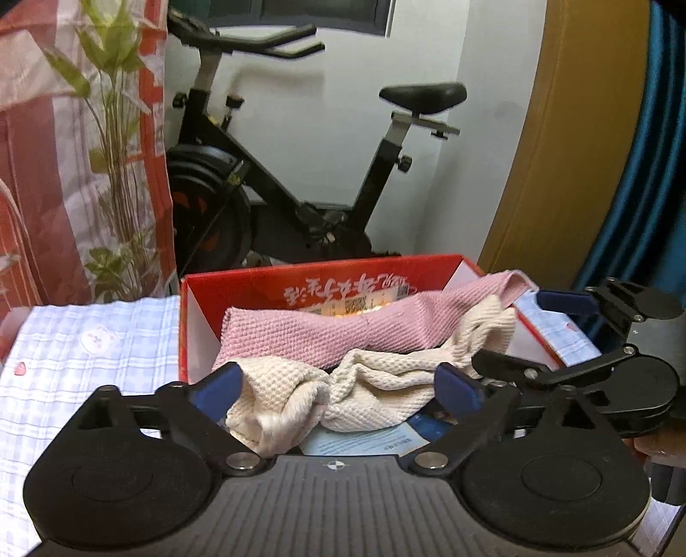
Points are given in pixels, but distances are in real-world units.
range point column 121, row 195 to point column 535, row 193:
93.7 cm.
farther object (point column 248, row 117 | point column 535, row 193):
Point column 248, row 117.
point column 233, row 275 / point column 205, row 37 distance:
62.0 cm.
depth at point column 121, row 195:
59.0 cm.
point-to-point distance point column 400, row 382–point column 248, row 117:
114.1 cm.
